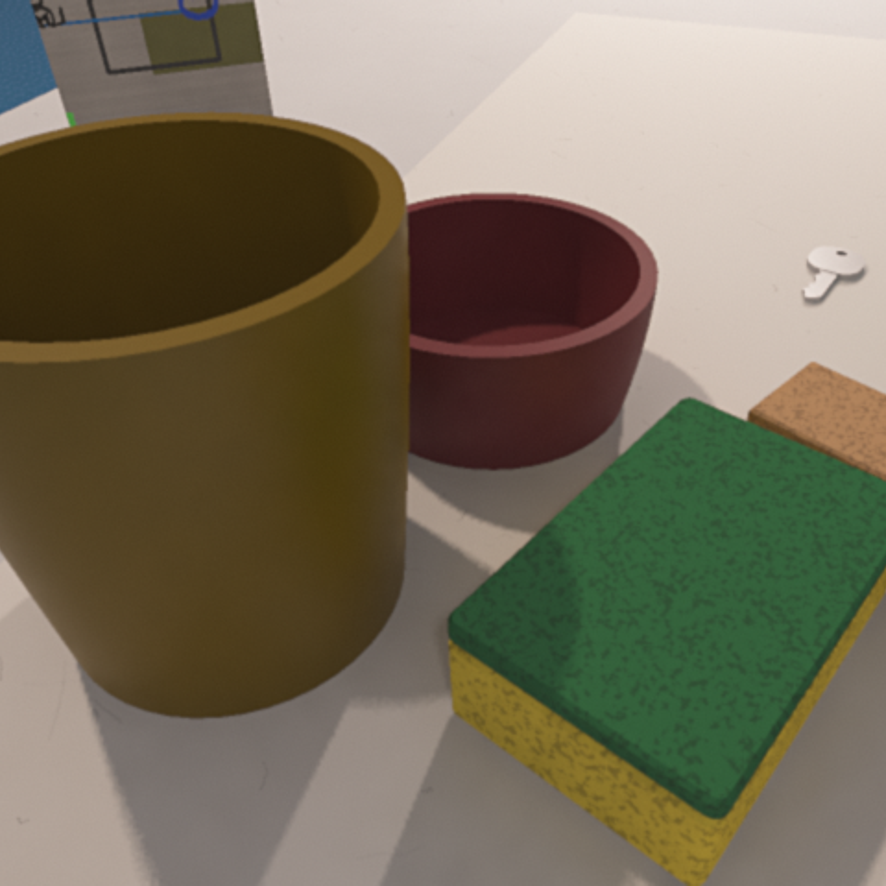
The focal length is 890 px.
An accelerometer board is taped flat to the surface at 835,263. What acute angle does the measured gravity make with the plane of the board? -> 89 deg
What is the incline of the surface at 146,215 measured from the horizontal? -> 87 deg
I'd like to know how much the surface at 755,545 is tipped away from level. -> 0 deg
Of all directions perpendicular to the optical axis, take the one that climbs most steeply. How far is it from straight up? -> 40 deg
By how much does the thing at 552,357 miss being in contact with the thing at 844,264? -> 7.8 centimetres
